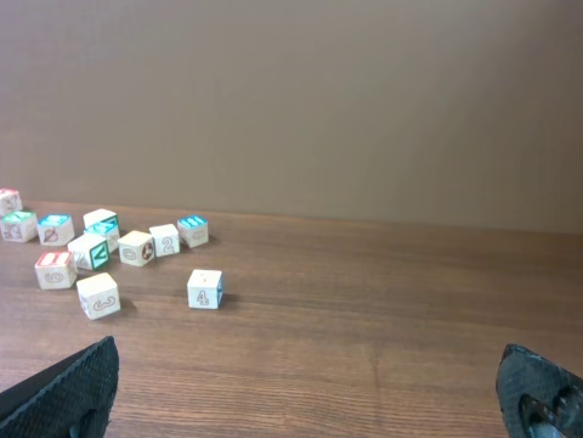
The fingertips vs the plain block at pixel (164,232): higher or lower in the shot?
lower

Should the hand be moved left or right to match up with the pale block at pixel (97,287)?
left

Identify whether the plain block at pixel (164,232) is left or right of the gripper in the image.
left

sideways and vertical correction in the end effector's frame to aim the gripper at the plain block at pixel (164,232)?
left by 0.184 meters, down by 0.152 meters

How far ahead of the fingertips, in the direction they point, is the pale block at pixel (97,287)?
0.247 meters

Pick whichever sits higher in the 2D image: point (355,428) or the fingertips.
the fingertips

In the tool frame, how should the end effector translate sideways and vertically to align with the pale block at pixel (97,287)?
left by 0.208 meters, down by 0.150 meters

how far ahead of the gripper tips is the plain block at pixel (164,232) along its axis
0.370 meters

